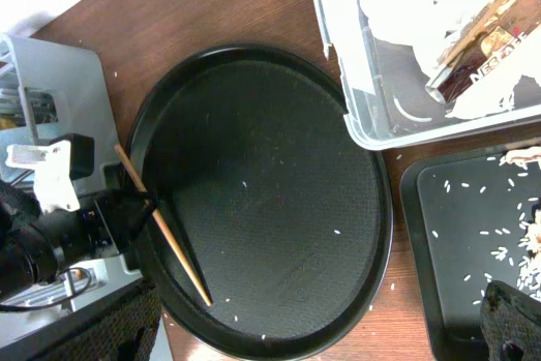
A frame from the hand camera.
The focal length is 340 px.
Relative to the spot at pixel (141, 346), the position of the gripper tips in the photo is higher.
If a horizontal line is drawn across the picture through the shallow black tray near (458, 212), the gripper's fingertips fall below it.
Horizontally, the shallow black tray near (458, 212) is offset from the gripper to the right.
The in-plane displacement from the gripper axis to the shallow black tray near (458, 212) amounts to 125 millimeters right and 85 millimeters down.
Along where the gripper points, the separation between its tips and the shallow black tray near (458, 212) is 189 millimeters.
